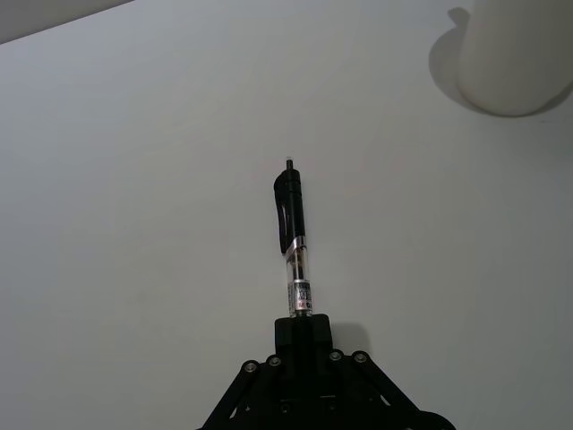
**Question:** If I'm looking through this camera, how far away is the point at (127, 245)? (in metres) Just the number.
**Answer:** 0.202

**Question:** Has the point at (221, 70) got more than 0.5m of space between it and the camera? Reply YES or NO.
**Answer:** NO

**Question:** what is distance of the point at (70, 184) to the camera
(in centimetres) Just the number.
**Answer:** 22.3

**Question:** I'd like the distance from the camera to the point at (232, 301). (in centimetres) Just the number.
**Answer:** 18.6

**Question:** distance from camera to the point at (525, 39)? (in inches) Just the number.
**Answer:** 6.9

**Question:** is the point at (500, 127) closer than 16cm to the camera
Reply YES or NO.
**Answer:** NO

